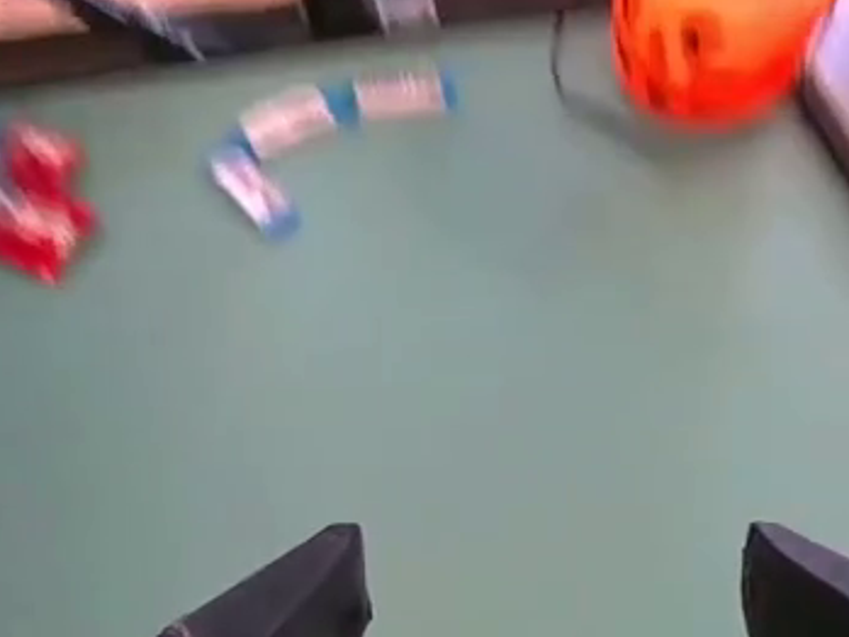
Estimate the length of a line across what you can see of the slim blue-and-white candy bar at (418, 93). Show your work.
Real span ≈ 8.4 cm
Edge pixels: (355, 102), (454, 89)
Span in pixels = √((454 - 355)² + (102 - 89)²) = 100 px
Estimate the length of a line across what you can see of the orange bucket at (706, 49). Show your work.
Real span ≈ 14.4 cm
Edge pixels: (616, 64), (803, 64)
Span in pixels = 803 - 616 = 187 px
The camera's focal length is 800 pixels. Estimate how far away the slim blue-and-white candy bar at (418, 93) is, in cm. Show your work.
Depth = focal length · real span / span in pixels = 800 · 8.4 / 100 = 67.2 cm
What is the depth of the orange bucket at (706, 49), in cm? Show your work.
Depth = focal length · real span / span in pixels = 800 · 14.4 / 187 = 61.6 cm
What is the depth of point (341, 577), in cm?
9.1
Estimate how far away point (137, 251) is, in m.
0.59
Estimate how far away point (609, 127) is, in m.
0.66
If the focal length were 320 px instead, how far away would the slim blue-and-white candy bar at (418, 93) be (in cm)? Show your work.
Depth = focal length · real span / span in pixels = 320 · 8.4 / 100 = 26.9 cm
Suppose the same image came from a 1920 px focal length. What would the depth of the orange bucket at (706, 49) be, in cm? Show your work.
Depth = focal length · real span / span in pixels = 1920 · 14.4 / 187 = 147.9 cm
